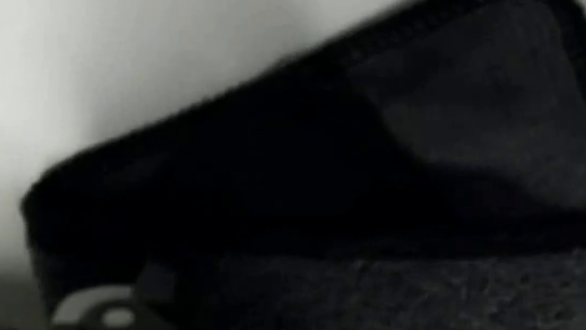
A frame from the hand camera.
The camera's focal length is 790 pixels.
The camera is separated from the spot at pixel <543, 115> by 154mm.
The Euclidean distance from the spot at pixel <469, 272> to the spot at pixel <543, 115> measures 36mm.
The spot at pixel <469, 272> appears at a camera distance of 166mm.
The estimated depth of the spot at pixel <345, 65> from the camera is 152mm.
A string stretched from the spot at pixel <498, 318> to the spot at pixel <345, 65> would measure 64mm.
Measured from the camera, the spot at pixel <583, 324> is 173mm away.
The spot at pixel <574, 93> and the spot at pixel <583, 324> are 52mm apart.
